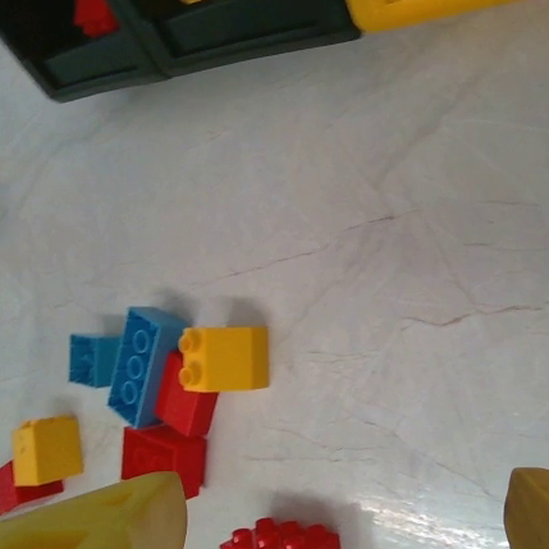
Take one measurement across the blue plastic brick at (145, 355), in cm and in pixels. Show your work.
Physical span ≈ 6.7 cm
Edges: (126, 420), (160, 310)
Span in pixels = √((160 − 126)² + (420 − 310)²) = 115 px
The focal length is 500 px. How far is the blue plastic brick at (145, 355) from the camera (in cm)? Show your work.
Depth = focal length × physical span ÷ span in pixels = 500 × 6.7 ÷ 115 = 29.1 cm
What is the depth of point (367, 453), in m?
0.226
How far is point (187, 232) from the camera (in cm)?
29.8
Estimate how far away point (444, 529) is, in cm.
20.5
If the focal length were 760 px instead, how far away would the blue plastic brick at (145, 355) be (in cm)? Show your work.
Depth = focal length × physical span ÷ span in pixels = 760 × 6.7 ÷ 115 = 44.3 cm
